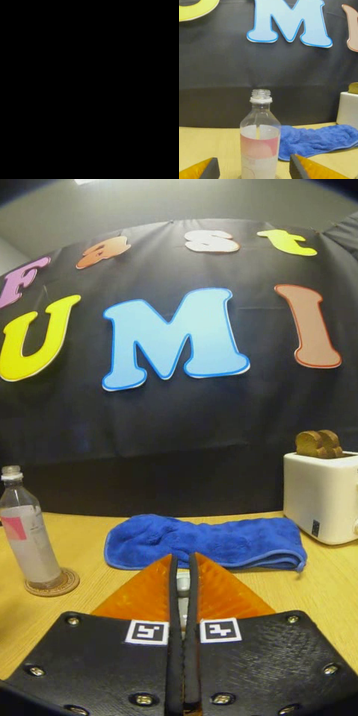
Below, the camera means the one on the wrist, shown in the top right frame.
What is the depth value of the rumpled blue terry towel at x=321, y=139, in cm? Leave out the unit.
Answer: 39.8
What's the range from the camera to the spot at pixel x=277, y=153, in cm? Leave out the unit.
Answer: 20.6
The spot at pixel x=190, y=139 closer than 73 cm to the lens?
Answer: yes
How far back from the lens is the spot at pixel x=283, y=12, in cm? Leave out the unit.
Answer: 53.0
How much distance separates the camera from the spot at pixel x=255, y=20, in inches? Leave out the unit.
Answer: 20.2
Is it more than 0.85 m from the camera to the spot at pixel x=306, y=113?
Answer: no
